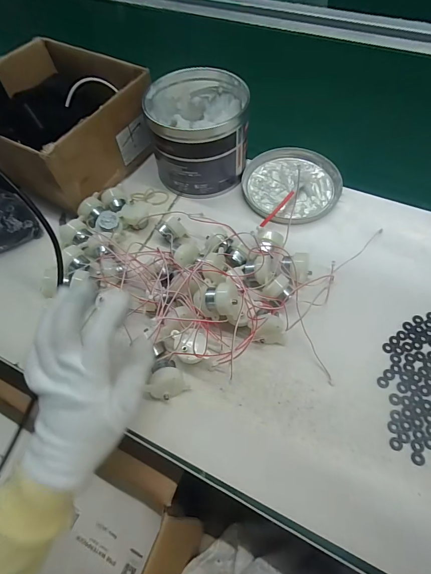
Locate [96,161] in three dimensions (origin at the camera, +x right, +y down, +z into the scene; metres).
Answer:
(-0.149, -0.158, 0.406)

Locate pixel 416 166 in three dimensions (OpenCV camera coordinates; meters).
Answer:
(0.491, -0.295, 0.790)

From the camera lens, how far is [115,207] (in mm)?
417

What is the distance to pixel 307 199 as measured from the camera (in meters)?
0.430

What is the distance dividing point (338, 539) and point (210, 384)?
158 millimetres

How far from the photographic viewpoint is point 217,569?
365 mm

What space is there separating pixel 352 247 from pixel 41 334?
33.8cm

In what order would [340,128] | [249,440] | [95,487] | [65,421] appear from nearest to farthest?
[65,421]
[249,440]
[95,487]
[340,128]

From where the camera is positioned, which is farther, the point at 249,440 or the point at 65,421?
the point at 249,440

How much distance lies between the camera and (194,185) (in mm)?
424

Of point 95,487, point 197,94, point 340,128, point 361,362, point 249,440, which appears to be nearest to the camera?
point 249,440

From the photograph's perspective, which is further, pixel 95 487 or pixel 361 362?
pixel 95 487

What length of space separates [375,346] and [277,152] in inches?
11.63

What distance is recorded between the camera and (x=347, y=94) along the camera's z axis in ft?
2.758

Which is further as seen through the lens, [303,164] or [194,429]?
[303,164]

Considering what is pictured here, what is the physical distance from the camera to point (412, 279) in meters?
0.359

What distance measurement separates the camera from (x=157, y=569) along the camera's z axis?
30.6 centimetres

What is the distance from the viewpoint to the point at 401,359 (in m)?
0.320

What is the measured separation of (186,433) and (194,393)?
3.6 cm

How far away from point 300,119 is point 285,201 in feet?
2.132

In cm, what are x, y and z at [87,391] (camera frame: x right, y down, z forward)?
(-10.4, 8.5, 26.3)

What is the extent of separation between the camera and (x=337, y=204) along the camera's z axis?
0.422m

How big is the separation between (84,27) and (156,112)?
0.910 m
